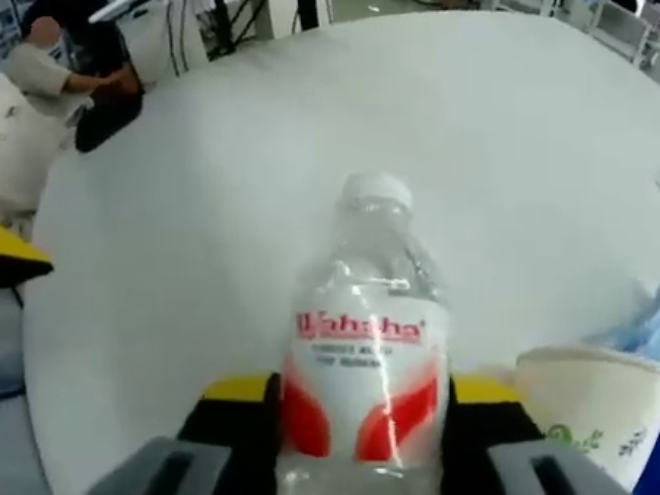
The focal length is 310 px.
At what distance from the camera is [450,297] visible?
0.140 m

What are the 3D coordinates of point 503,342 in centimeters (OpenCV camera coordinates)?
(8.1, 4.6, 12.4)

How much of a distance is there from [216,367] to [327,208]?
106 mm

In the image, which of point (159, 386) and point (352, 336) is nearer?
point (352, 336)

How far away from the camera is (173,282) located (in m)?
0.159

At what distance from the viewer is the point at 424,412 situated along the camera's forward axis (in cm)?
7.7

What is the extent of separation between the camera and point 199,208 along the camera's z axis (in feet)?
0.614

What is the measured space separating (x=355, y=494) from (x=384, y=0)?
14.018ft

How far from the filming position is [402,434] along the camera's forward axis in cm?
7.3

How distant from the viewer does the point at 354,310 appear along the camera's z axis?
0.088 meters

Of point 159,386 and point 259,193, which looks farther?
point 259,193

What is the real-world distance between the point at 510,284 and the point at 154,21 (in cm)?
168.1

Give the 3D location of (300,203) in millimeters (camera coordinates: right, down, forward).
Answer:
(-18, -26, 180)

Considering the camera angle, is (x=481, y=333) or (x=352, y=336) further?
(x=481, y=333)

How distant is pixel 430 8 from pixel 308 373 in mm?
4025

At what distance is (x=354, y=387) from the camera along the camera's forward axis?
0.255 feet

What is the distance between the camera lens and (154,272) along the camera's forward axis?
164 millimetres
